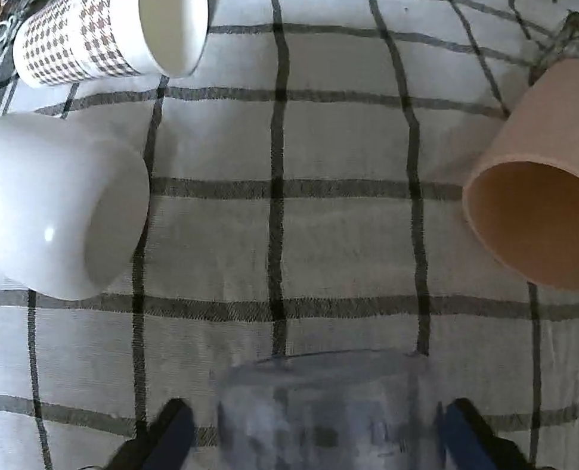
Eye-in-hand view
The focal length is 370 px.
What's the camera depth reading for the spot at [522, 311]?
13.9 cm
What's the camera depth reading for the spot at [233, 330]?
14.0 cm
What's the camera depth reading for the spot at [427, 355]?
13.5 cm
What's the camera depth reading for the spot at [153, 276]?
14.6 cm
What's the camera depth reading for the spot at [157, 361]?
13.6 cm
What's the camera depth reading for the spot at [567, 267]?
12.4 cm
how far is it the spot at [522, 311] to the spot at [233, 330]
12.7 cm
